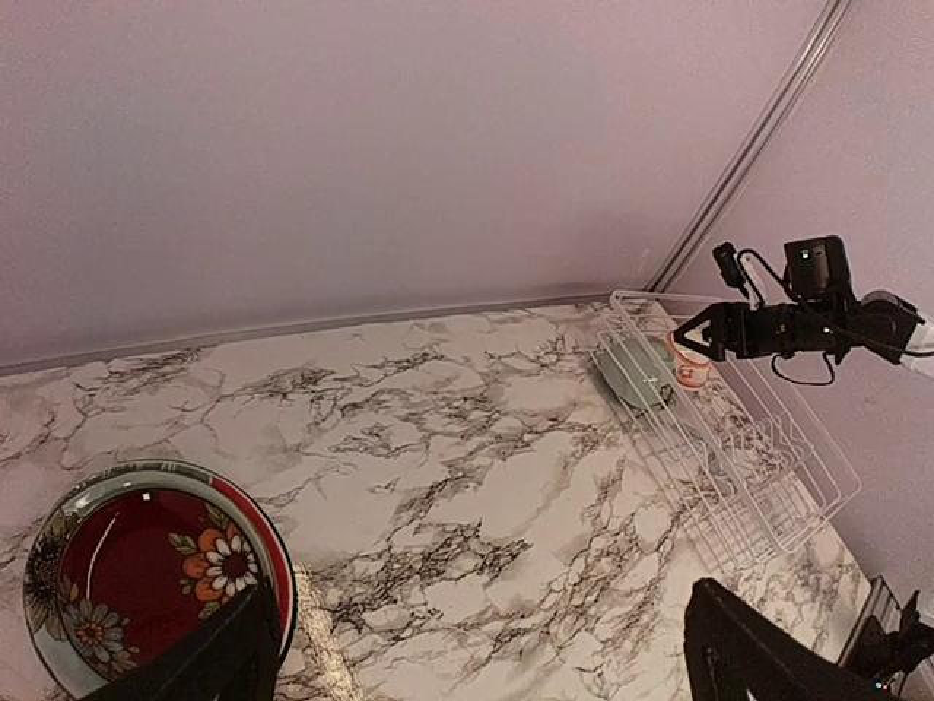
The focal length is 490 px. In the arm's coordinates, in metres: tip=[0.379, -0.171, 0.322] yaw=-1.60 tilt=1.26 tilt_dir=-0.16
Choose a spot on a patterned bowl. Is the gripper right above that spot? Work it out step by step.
Patterned bowl: pixel (153, 541)
Where the gripper would land: below the picture
Gap right in the picture ≈ -0.156 m
Gap up in the picture ≈ 0.091 m
Picture right, in the arm's axes = (cos(yaw), sin(yaw)) = (cos(-1.60), sin(-1.60)) = (-0.029, -1.000)
Picture up, in the arm's axes = (-sin(yaw), cos(yaw)) = (1.000, -0.029)
Move = gap right × picture right + gap up × picture up = -0.156 × (-0.029, -1.000) + 0.091 × (1.000, -0.029) = (0.096, 0.153) m
Goal = tip + move = (0.379, -0.171) + (0.096, 0.153) = (0.475, -0.018) m
Distance to move = √(0.096² + 0.153²) = 0.181 m
Lined up (within 0.02 m)? 0.181 ≥ 0.02, so no
